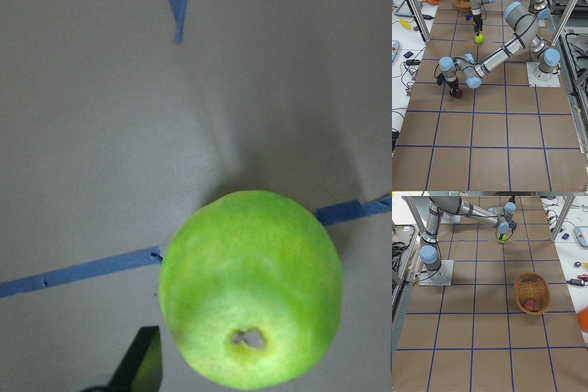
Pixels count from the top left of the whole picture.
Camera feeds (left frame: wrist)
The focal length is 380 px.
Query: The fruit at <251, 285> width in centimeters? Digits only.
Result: 7.4
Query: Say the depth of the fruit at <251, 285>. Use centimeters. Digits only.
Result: 13.4
